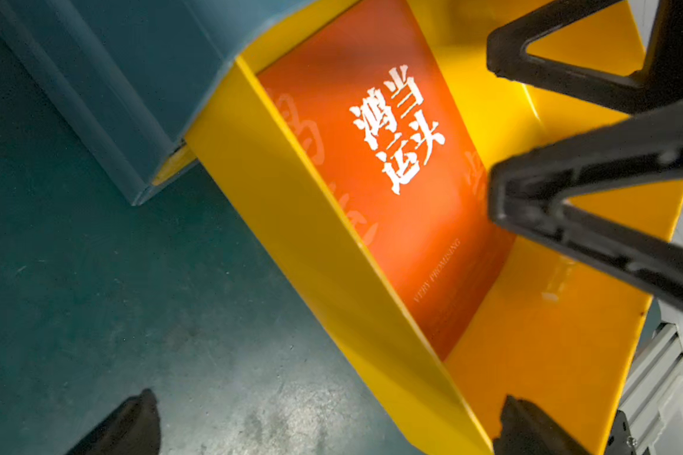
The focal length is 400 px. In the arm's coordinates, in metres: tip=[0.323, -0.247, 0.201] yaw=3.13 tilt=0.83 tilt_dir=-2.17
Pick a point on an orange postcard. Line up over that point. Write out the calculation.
Orange postcard: at (357, 90)
Spot straight below the gripper: (180, 340)
Error right in the image ≈ 0.036 m
Error up in the image ≈ 0.106 m
Image right, in the arm's axes = (cos(yaw), sin(yaw)) = (cos(3.13), sin(3.13)) = (-1.000, 0.012)
Image up, in the arm's axes = (-sin(yaw), cos(yaw)) = (-0.012, -1.000)
Move = error right · image right + error up · image up = 0.036 · (-1.000, 0.012) + 0.106 · (-0.012, -1.000) = (-0.037, -0.106) m
Target = tip + move = (0.323, -0.247) + (-0.037, -0.106) = (0.286, -0.353) m
Distance to move = √((-0.037)² + (-0.106)²) = 0.112 m
Lined up already (within 0.02 m)? 0.112 ≥ 0.02, so no
